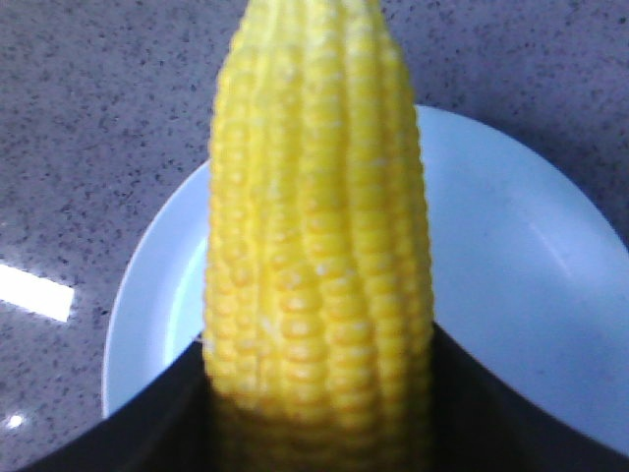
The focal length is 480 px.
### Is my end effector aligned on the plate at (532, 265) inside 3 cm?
No.

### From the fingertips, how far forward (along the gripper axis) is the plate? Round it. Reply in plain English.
To be level with the plate, the gripper must still advance 5 cm.

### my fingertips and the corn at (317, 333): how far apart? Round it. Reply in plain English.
The Euclidean distance from the gripper fingertips to the corn is 4 cm.

